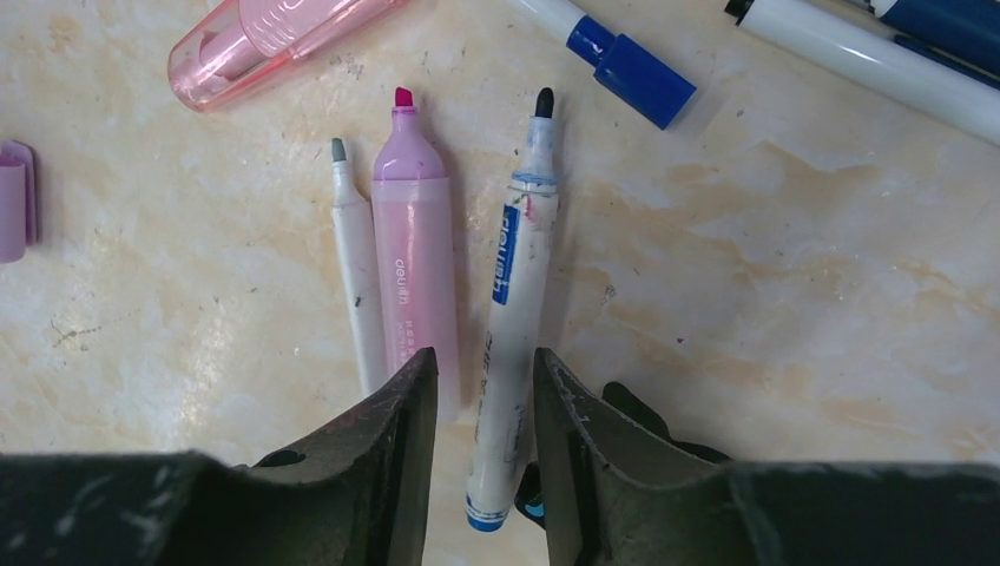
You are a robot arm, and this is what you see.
<question>In the actual world, the pink cap seen at column 19, row 212 is how far from the pen seen at column 532, row 197?</question>
<answer>198 millimetres</answer>
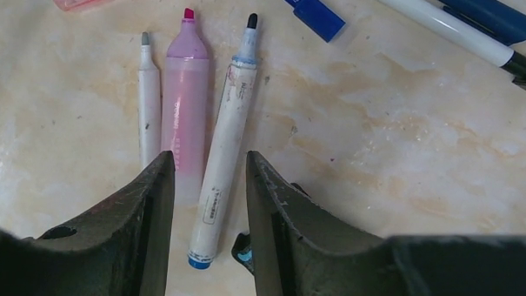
<question>In the actual world, the pen seen at column 243, row 69 is how far from the blue cap seen at column 319, row 17?</question>
<answer>43 millimetres</answer>
